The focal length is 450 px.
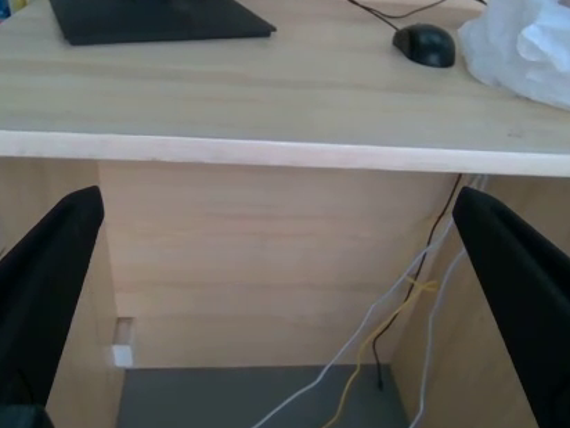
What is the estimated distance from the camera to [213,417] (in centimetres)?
111.3

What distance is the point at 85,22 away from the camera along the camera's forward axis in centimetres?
44.7

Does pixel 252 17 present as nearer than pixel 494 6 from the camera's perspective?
No

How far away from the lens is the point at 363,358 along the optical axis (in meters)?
1.259

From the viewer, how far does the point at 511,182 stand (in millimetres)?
852

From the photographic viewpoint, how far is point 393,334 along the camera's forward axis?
3.976 feet

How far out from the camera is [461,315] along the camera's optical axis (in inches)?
38.91

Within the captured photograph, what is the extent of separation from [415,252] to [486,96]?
656 mm

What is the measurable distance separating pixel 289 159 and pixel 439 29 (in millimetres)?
304

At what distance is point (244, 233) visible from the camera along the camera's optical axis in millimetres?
957

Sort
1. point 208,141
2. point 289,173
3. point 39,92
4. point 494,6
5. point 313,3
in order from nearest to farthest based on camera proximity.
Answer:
point 208,141 < point 39,92 < point 494,6 < point 313,3 < point 289,173

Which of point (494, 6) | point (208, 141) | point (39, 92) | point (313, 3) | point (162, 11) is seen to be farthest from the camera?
point (313, 3)

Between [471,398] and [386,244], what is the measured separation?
0.357m

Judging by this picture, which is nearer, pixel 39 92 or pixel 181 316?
pixel 39 92

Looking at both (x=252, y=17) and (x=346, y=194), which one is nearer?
(x=252, y=17)

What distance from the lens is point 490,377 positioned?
2.965 feet

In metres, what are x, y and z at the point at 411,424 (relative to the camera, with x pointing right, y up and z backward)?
(0.319, -0.536, -1.166)

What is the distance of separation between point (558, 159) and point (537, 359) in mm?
311

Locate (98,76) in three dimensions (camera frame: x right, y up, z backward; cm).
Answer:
(-15.9, 11.6, -37.3)

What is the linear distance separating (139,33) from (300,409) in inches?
39.58

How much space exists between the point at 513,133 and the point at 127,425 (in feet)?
3.514

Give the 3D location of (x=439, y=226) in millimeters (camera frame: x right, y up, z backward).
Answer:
(329, -28, -1002)

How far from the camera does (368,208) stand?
95.9 centimetres
